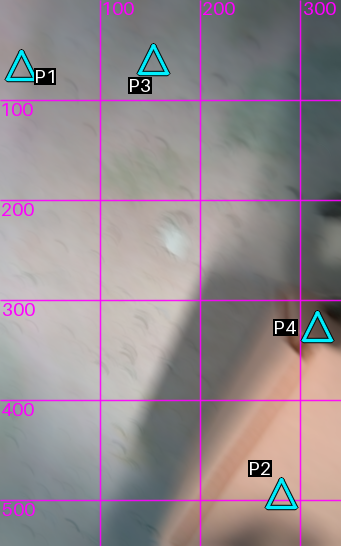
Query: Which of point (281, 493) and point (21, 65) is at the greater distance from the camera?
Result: Point (21, 65)
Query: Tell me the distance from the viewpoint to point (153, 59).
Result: ~9.9 centimetres
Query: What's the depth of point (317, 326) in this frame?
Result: ~7.8 centimetres
